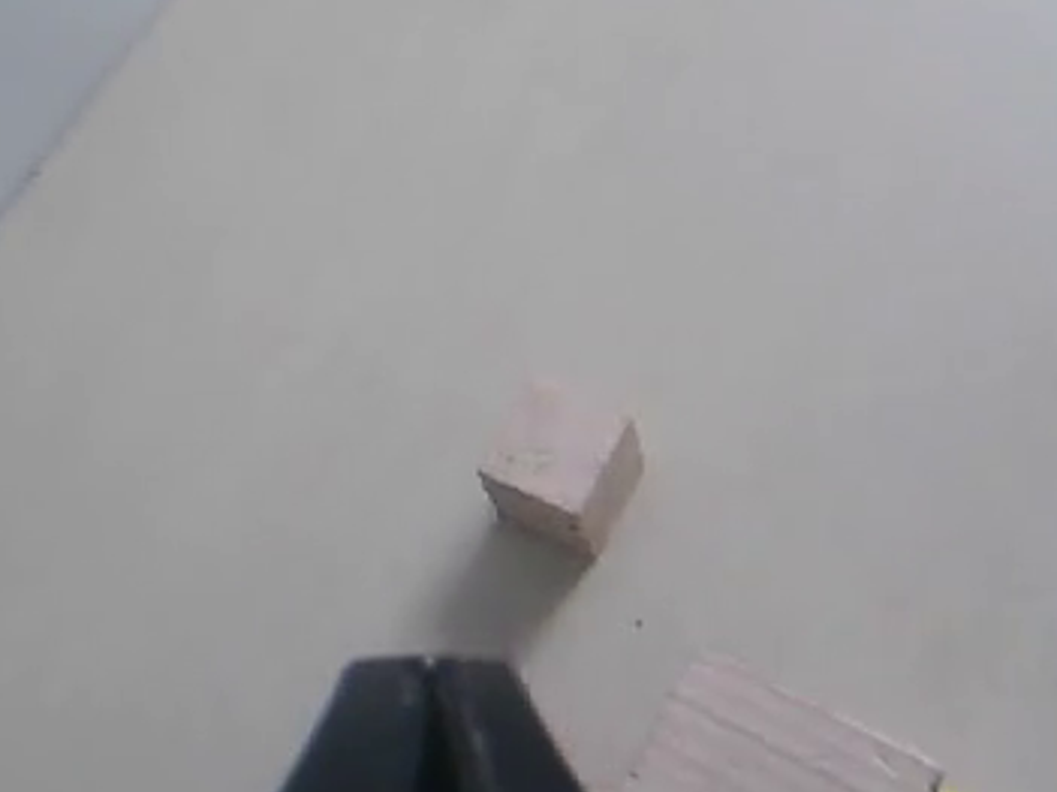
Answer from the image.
Give me the width of the smallest cube seen at (564, 465), please. Measure in centimeters.
about 4.9cm
Where along the depth axis is the smallest cube seen at (564, 465), counting from the camera (centimeters)?
about 48.1cm
